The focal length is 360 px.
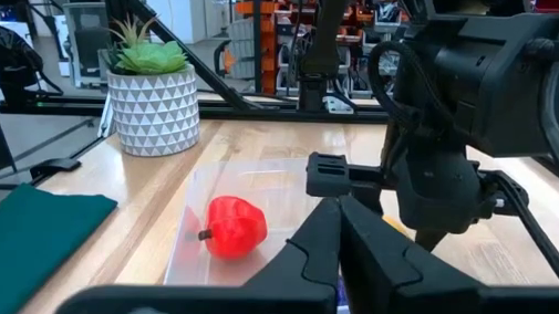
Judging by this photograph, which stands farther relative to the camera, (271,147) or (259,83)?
(259,83)

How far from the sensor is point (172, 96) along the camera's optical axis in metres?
0.552

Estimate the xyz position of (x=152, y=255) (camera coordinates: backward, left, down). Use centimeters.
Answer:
(-36.5, 12.6, 9.8)

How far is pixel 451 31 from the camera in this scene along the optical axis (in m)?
0.217

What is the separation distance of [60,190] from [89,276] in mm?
192

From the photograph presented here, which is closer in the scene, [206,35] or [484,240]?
[484,240]

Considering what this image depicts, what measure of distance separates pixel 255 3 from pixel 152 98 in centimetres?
223.7

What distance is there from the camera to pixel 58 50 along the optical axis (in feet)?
12.051

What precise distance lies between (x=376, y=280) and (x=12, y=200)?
48.0cm

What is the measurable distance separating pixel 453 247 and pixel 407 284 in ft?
1.183

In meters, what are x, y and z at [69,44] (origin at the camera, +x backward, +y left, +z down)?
(-3.307, 1.891, -1.015)

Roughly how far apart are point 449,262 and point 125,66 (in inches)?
19.58

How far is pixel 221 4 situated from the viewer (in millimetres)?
5322

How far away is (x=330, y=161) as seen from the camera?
318 millimetres

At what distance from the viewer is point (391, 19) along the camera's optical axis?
2.141 metres

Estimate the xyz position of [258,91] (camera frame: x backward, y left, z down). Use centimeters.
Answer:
(-277.8, 15.8, -51.0)

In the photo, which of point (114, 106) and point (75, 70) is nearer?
point (114, 106)

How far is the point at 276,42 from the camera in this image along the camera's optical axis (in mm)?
2585

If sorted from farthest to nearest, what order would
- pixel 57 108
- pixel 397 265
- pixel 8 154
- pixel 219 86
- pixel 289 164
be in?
1. pixel 8 154
2. pixel 57 108
3. pixel 219 86
4. pixel 289 164
5. pixel 397 265

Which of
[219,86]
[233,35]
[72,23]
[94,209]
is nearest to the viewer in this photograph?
[94,209]

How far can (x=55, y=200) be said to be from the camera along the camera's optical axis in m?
0.429

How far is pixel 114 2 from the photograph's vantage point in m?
0.643

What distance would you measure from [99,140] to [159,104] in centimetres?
17.3
